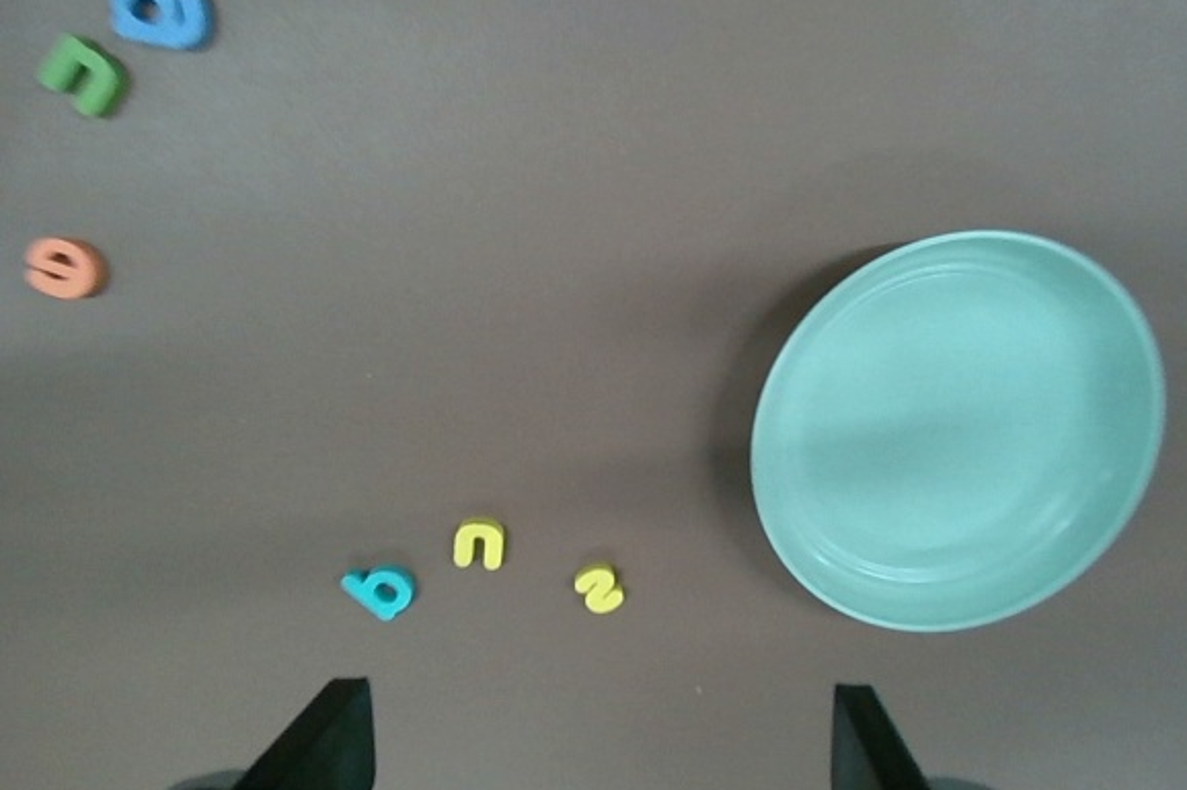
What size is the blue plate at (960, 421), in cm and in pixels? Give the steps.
Physical size ≈ 19.4 cm
Edge pixels: (754, 431), (1161, 431)
Apparent size = 1161 − 754 = 407 px
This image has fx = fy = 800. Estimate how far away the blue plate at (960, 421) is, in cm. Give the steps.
Depth = focal length × physical size / apparent size = 800 × 19.4 / 407 = 38.1 cm
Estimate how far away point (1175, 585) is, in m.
0.431
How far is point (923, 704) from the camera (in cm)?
44.5
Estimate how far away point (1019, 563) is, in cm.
40.8
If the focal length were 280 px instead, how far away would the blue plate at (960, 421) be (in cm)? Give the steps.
Depth = focal length × physical size / apparent size = 280 × 19.4 / 407 = 13.3 cm
